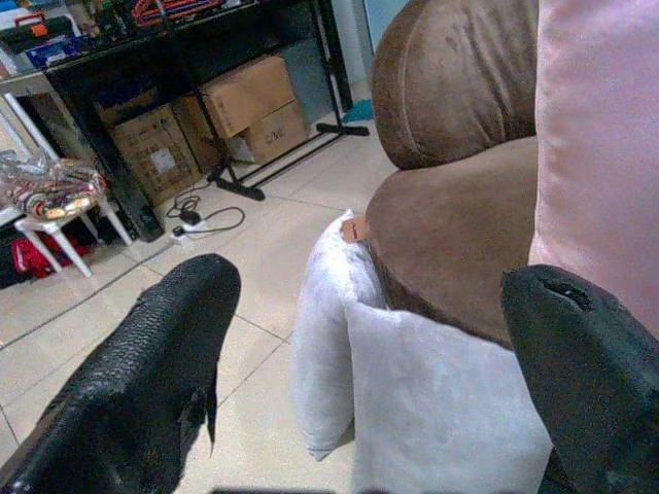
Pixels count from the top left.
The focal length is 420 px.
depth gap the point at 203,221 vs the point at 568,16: 147cm
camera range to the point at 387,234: 67cm
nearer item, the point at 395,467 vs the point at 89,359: the point at 89,359
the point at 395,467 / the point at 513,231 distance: 33cm
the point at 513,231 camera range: 54cm
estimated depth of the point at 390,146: 81cm
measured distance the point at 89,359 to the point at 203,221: 174cm
